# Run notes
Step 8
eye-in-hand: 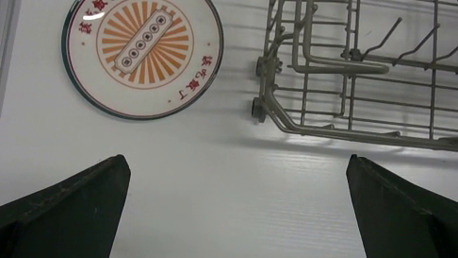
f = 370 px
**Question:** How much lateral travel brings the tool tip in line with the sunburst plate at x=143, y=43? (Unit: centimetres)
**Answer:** My estimate is 13.1 cm left.

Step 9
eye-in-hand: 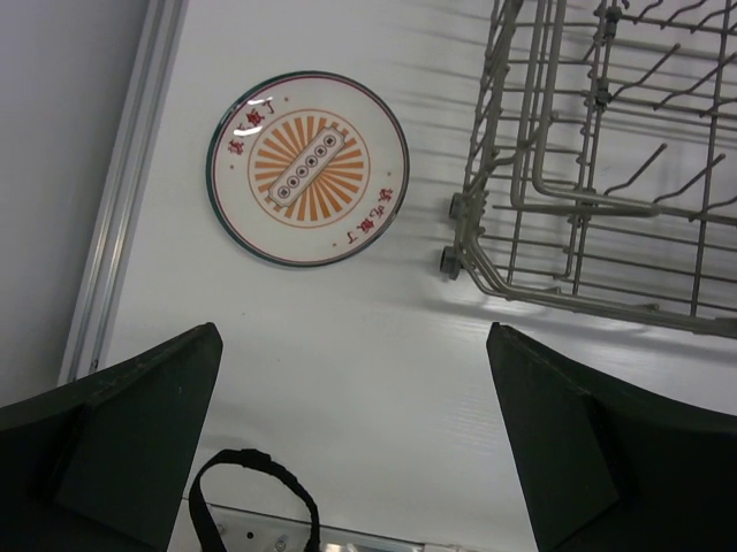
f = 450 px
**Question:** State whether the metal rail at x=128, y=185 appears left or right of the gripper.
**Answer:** Left, I think.

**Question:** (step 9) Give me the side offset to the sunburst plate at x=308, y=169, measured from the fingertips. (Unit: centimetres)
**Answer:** 5.6 cm left, approximately.

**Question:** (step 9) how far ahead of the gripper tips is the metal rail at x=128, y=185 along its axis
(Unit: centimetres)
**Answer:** Approx. 29.3 cm.

